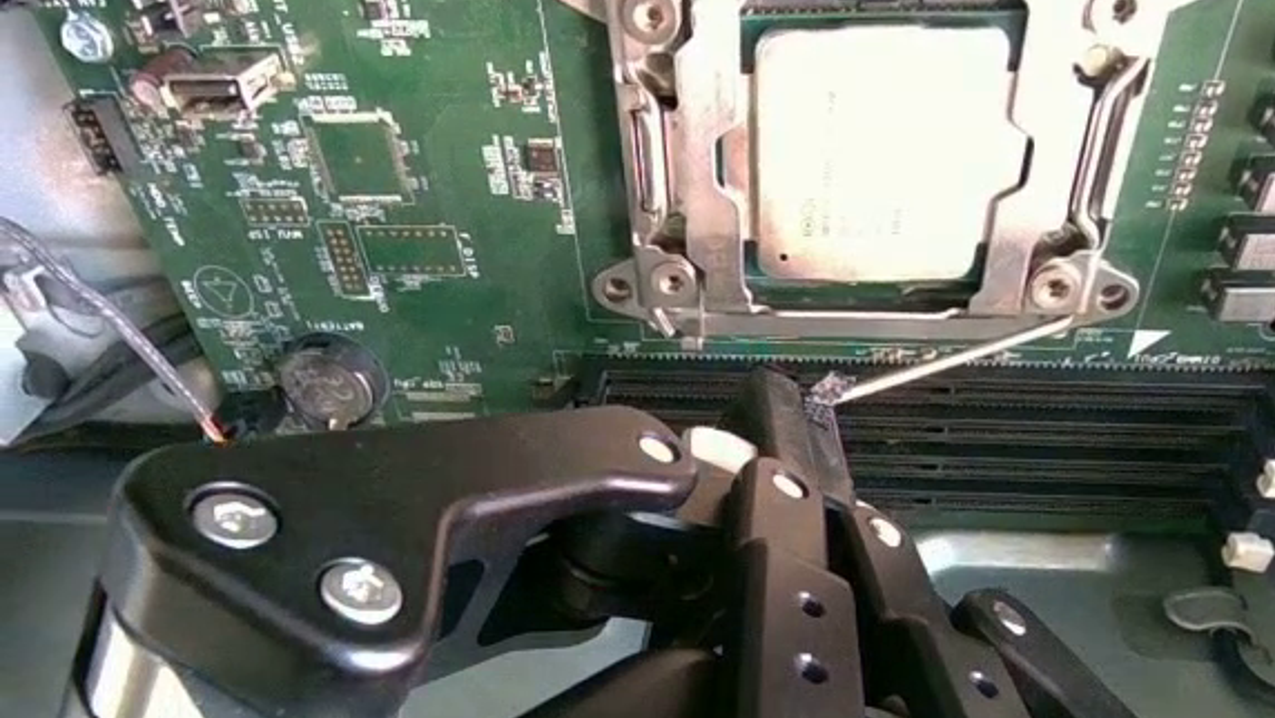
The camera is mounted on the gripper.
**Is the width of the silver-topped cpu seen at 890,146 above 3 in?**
No.

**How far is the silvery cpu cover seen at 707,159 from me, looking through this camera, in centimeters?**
About 14.8 cm from the camera.

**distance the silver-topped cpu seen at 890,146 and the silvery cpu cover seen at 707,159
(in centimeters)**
Close to 3.0 cm.

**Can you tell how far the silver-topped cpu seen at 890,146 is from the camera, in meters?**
About 0.142 m from the camera.

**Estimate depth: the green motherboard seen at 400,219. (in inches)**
6.6 in from the camera.

